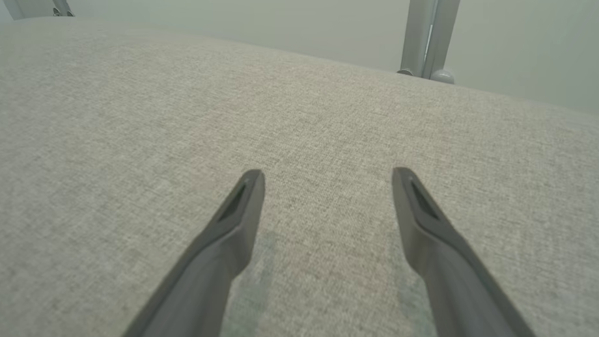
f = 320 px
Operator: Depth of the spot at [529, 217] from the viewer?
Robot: Roughly 0.125 m.
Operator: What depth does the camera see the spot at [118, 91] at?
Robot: Roughly 0.219 m.
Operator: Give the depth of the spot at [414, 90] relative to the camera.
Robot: Roughly 0.224 m.
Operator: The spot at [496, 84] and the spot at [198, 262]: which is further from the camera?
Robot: The spot at [496, 84].
